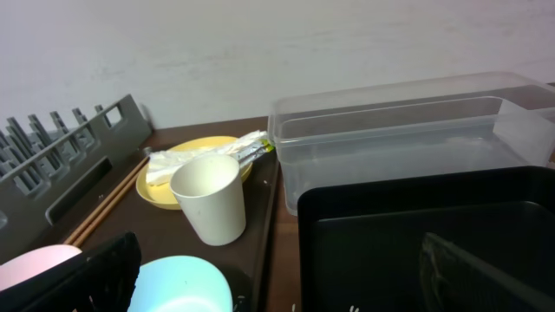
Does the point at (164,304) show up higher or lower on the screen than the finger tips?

Lower

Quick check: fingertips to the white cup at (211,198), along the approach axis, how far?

15.5 centimetres

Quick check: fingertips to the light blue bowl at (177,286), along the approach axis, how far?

10.9 centimetres

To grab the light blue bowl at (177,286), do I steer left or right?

Left

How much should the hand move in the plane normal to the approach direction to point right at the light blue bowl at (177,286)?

Left 9.0 centimetres, then down 14.3 centimetres

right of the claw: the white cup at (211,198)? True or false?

False

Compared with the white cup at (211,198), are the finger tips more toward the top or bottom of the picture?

Bottom

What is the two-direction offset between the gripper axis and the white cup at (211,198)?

Left 6.2 centimetres, then down 7.9 centimetres

